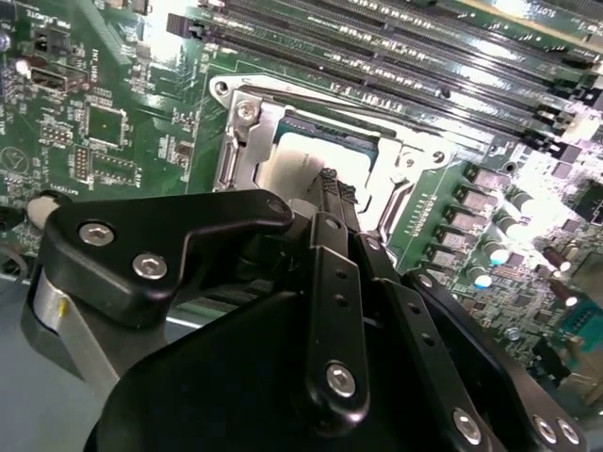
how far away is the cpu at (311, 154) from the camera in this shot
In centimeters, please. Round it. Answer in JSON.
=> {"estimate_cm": 15}
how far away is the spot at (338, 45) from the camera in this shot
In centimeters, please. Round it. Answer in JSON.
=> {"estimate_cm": 14}
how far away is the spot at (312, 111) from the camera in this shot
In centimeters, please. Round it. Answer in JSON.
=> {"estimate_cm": 15}
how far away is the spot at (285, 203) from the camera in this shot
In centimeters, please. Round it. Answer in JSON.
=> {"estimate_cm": 12}
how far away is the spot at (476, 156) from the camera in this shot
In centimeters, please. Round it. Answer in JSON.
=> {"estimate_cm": 16}
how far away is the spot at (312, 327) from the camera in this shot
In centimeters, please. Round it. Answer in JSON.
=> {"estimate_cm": 7}
